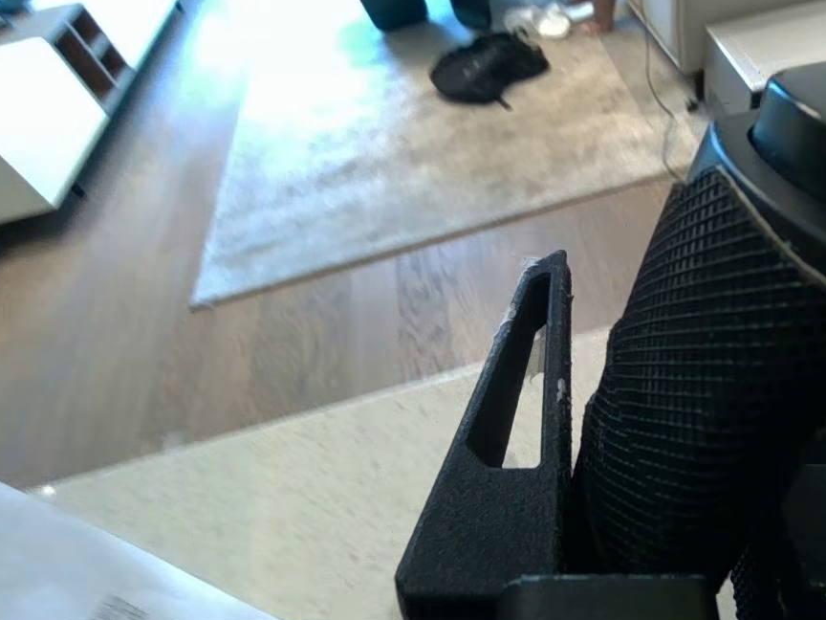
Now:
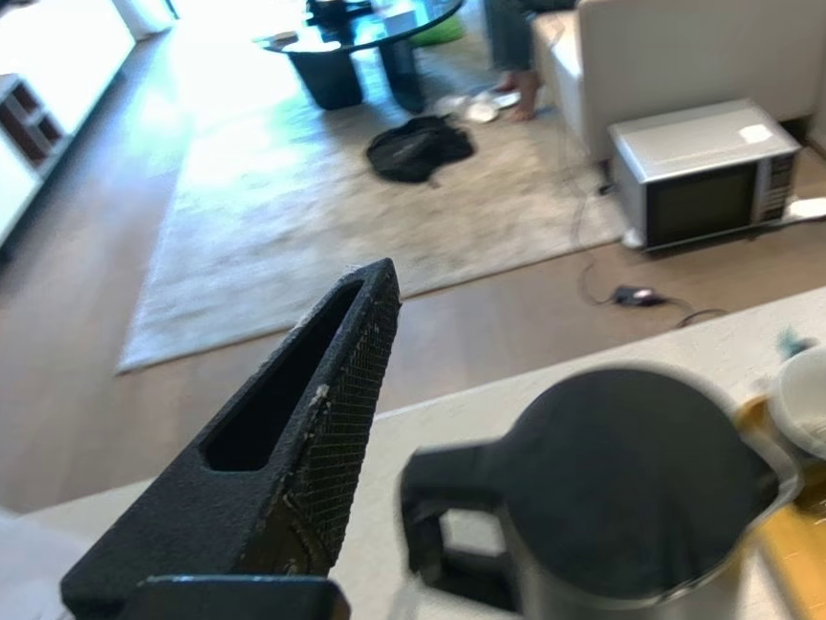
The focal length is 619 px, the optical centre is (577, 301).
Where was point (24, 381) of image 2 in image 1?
[102, 317]
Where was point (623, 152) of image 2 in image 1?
[721, 58]
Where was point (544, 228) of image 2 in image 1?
[630, 149]
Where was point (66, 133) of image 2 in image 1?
[129, 66]
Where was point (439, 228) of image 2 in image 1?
[514, 151]
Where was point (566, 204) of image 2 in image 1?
[653, 122]
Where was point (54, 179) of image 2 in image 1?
[121, 114]
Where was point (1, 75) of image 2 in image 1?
[63, 5]
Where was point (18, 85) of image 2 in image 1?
[81, 14]
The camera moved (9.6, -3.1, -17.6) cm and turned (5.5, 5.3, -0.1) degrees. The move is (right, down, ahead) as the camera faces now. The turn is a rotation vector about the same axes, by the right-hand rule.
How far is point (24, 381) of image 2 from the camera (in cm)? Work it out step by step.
Match in image 1: (102, 317)
Lens distortion: small
Corrected for the turn = (102, 317) rotated by (-5.5, -5.3, 0.1) degrees = (0, 380)
Parallax in x = 0 - 24 = -24 px
Pixels from centre = 0 - 577 = -577 px
Depth = (focal length * move right - pixels from centre * move ahead) / parallax = (619 * 9.6 - (-577) * (-17.6)) / (-24) = (5942.4 - 10155.2) / (-24) = -4212.8 / (-24) = 175.5 cm
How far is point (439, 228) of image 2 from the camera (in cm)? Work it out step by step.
Match in image 1: (514, 151)
Lens distortion: small
Corrected for the turn = (514, 151) rotated by (-5.5, -5.3, 0.1) degrees = (457, 211)
Parallax in x = 457 - 439 = 18 px
Pixels from centre = 457 - 577 = -120 px
Depth = (focal length * move right - pixels from centre * move ahead) / parallax = (619 * 9.6 - (-120) * (-17.6)) / 18 = (5942.4 - 2112) / 18 = 3830.4 / 18 = 212.8 cm
